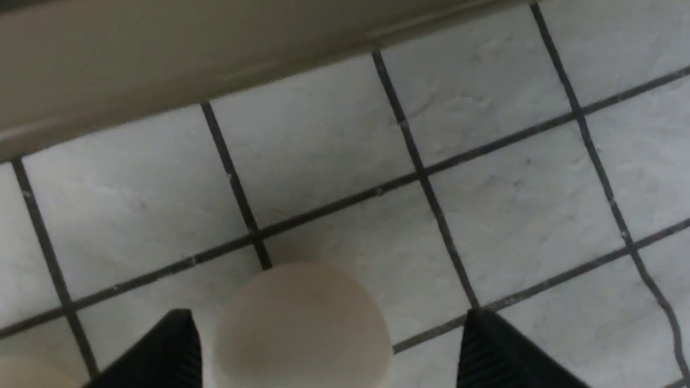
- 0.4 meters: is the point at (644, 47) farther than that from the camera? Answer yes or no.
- no
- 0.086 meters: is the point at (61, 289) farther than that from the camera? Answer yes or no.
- yes
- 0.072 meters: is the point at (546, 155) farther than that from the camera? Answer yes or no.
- yes
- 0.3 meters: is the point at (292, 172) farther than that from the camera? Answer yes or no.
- no
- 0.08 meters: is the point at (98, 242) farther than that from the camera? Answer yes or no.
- yes
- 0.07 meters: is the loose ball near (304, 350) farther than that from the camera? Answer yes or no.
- yes
